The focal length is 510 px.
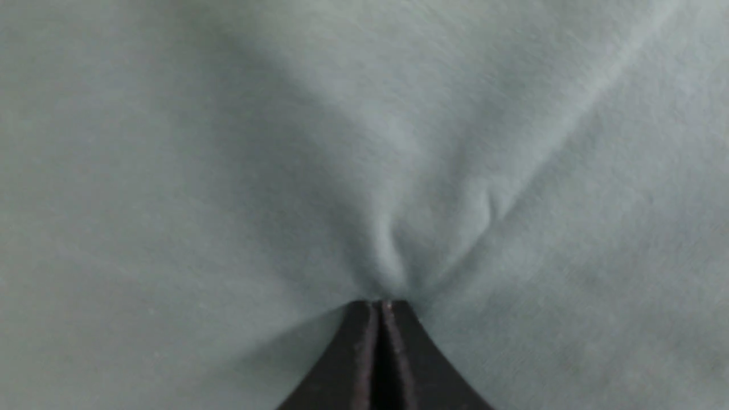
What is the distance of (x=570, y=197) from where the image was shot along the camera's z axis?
0.111 metres

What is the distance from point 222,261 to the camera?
11.0 centimetres

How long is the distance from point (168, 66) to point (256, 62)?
0.016 metres

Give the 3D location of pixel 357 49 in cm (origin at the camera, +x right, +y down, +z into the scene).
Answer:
(-0.2, -3.1, 9.7)

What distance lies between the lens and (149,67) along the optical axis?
9.5 cm

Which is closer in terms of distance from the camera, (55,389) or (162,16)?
(162,16)

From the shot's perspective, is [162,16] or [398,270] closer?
[162,16]

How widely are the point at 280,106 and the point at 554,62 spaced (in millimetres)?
54

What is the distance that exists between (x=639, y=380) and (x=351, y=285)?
0.077m

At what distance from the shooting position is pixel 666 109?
0.107 metres

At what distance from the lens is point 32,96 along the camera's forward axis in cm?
9.5

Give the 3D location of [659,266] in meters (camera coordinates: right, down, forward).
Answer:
(0.068, 0.013, 0.120)

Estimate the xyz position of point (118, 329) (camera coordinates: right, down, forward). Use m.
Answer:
(-0.055, 0.026, 0.114)

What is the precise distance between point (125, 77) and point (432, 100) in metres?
0.058

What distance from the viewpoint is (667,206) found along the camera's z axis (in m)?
0.115

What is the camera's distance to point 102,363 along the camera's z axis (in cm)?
11.6

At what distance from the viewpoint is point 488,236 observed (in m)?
0.112

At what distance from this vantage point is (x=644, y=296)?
122 millimetres

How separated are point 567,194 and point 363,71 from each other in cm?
5.1

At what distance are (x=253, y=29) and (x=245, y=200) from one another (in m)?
0.033
